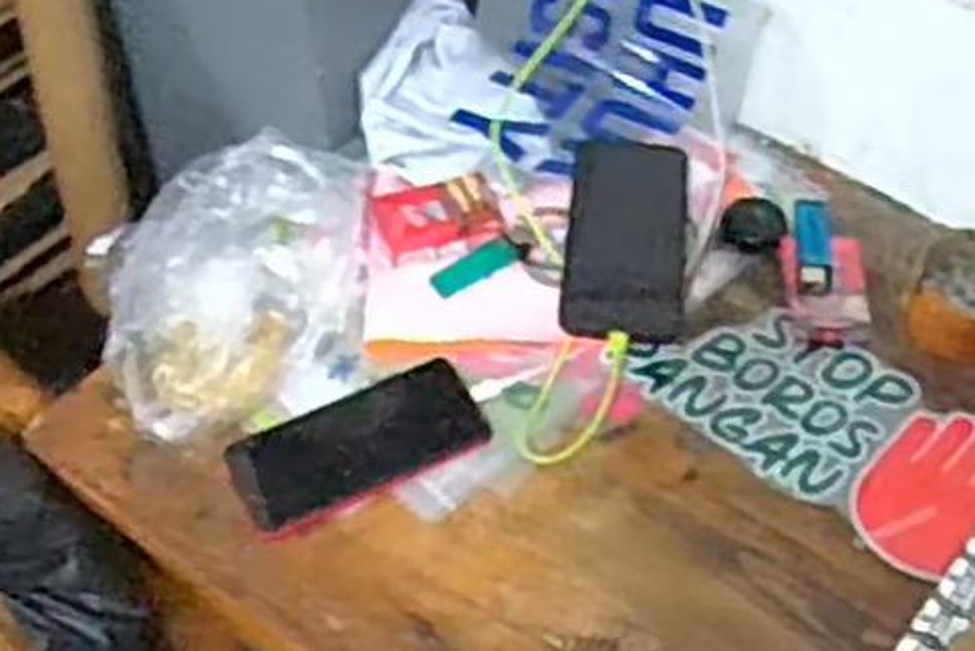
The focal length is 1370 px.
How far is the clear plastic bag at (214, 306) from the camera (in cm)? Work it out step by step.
Edges: (230, 145), (230, 428)
Actual size: about 17.2 cm
Size in pixels = 428 - 145 = 283 px
Depth = focal length * actual size / size in pixels = 1370 * 17.2 / 283 = 83.3 cm
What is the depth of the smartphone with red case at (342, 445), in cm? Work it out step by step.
Edges: (238, 497), (474, 398)
Actual size: about 15.8 cm
Size in pixels = sqrt((474 - 238)^2 + (497 - 398)^2) = 256 px
Depth = focal length * actual size / size in pixels = 1370 * 15.8 / 256 = 84.6 cm
